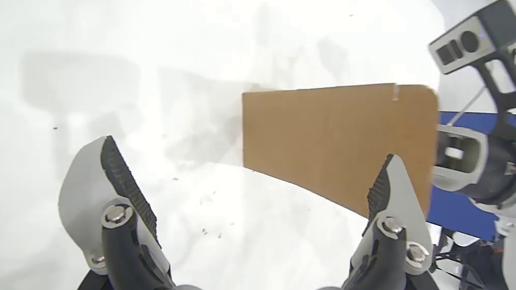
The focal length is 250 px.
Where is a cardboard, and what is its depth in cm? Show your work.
Position in the image: (329, 142)
Edge pixels: (339, 87), (342, 206)
Apparent size = sqrt((342 - 339)^2 + (206 - 87)^2) = 119 px
Actual size: about 8.0 cm
Distance = focal length * actual size / apparent size = 250 * 8.0 / 119 = 16.8 cm
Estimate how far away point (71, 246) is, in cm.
17.9
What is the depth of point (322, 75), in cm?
33.4
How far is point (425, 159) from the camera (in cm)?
13.0
